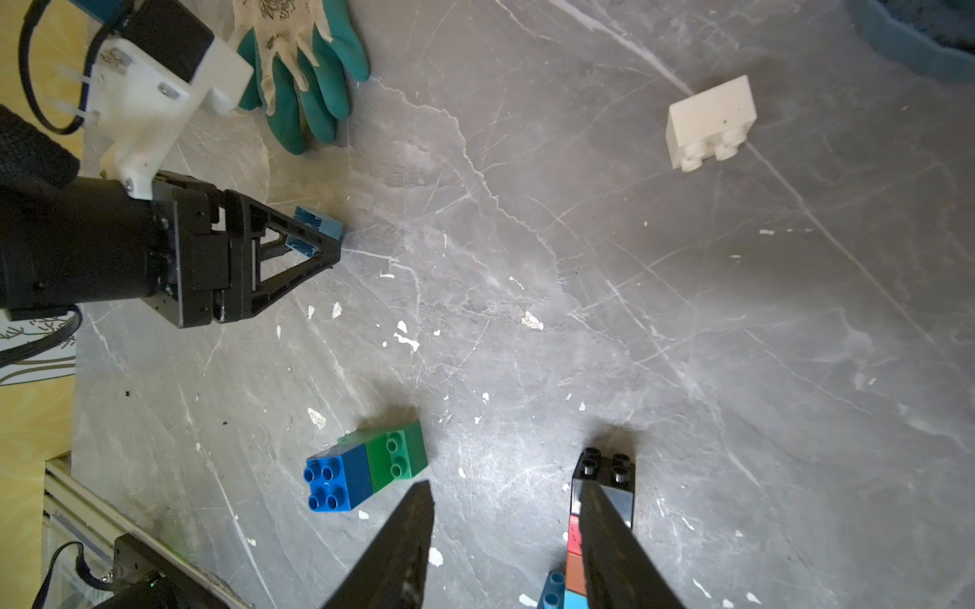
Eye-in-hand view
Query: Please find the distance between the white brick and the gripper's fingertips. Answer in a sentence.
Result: From the end effector fingertips to the white brick it is 0.173 metres.
